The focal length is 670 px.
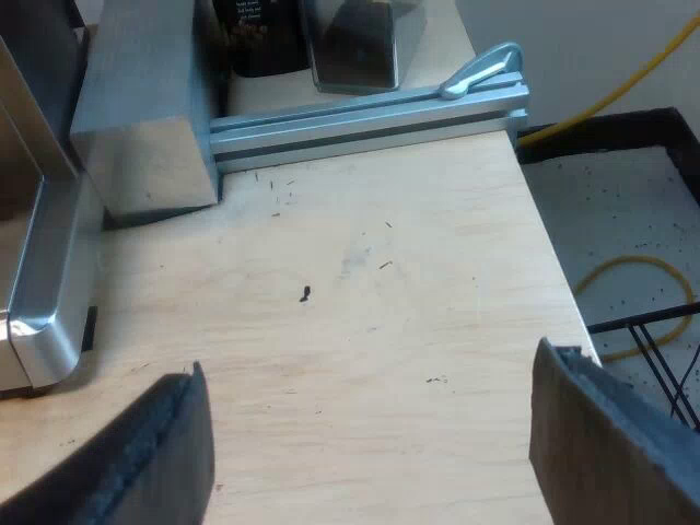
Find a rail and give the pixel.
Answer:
[366,115]

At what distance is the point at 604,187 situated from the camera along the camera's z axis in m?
1.566

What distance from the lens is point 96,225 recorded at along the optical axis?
45.9 cm

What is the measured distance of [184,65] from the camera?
0.474 m

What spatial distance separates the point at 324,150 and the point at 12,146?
21.3 cm

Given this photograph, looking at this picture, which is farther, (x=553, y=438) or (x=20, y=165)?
(x=20, y=165)

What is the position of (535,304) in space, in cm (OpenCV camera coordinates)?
(10.7, 1.9, 40.9)

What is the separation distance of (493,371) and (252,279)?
0.172m

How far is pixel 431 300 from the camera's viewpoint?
1.382ft

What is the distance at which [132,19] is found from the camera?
52.6 cm

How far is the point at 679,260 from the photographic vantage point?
1.403m

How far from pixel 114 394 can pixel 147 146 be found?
164 millimetres

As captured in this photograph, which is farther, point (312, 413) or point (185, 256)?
point (185, 256)

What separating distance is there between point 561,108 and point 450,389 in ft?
3.951

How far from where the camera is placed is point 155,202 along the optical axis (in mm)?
487

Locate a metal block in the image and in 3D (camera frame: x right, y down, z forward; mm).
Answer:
(142,120), at (-141, -100, 437)

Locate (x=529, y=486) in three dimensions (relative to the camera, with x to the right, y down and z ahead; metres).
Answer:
(0.085, 0.106, 0.336)

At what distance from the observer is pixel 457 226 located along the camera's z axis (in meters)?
0.460

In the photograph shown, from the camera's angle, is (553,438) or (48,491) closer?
(48,491)

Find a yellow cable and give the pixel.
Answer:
[637, 259]
